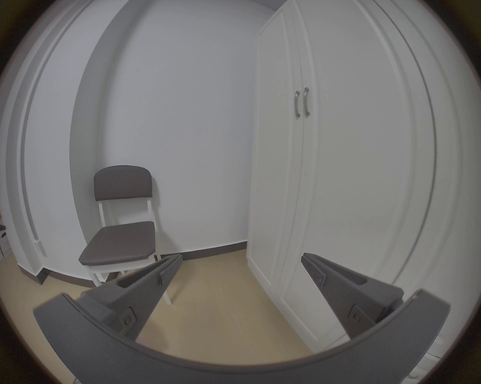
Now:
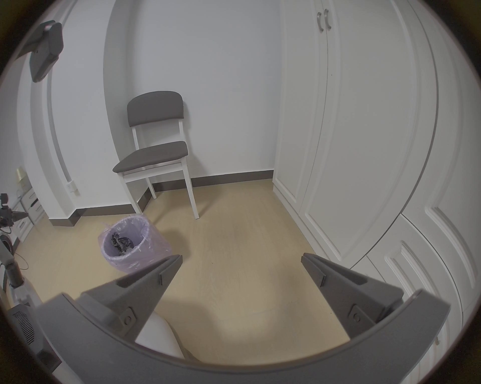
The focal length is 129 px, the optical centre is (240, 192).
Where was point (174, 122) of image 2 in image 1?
[142, 200]
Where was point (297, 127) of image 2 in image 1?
[267, 215]
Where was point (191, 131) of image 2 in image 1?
[160, 208]
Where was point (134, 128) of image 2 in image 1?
[100, 203]
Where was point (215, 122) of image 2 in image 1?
[185, 200]
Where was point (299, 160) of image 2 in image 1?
[271, 248]
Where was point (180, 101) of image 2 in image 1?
[148, 178]
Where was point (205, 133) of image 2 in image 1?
[174, 211]
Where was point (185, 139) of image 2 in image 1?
[153, 218]
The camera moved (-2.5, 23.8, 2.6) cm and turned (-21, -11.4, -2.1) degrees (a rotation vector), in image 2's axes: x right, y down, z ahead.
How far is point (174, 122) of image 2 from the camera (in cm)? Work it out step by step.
In image 1: (142, 200)
Lens distortion: too large to triangulate
Depth ~ 81.6 cm
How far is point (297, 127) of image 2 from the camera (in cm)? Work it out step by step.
In image 1: (267, 215)
Lens distortion: too large to triangulate
Depth ~ 61.4 cm
